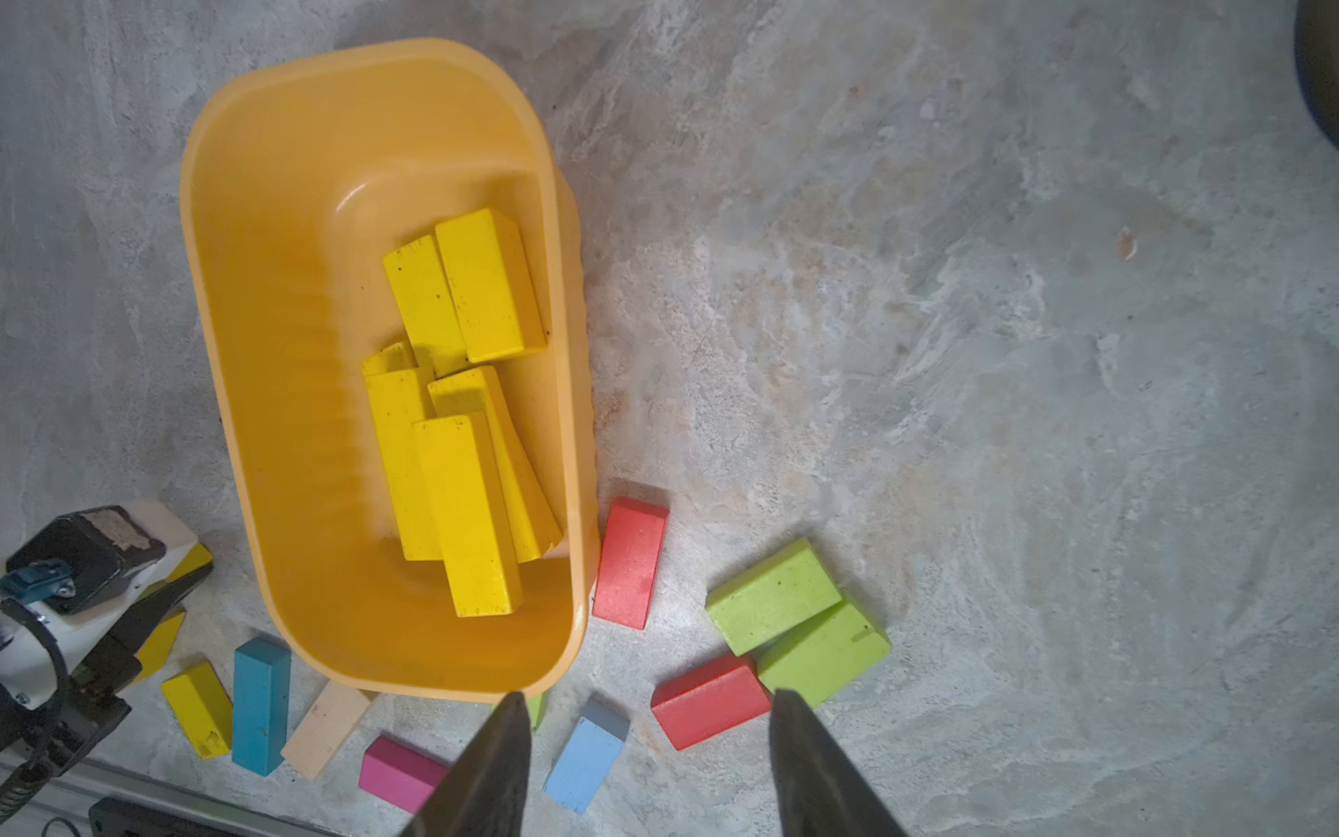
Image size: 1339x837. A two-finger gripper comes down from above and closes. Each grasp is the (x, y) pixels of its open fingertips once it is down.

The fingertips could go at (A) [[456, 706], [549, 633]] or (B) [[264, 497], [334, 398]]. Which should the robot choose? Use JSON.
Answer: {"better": "B", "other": "finger_hits_object"}

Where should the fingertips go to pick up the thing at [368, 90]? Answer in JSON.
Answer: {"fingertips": [[533, 384], [650, 375]]}

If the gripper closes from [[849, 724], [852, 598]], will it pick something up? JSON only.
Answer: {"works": false, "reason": "finger_hits_object"}

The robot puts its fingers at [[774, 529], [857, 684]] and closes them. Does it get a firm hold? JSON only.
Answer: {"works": true}

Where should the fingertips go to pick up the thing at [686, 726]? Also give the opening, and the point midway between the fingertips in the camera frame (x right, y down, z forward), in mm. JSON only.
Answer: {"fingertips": [[699, 573], [788, 705]], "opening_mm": 83, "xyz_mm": [48, 101, 249]}

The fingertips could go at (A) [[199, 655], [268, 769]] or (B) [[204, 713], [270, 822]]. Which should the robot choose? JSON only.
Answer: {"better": "A", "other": "finger_hits_object"}

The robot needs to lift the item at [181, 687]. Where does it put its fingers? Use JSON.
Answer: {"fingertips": [[229, 668], [305, 654]]}

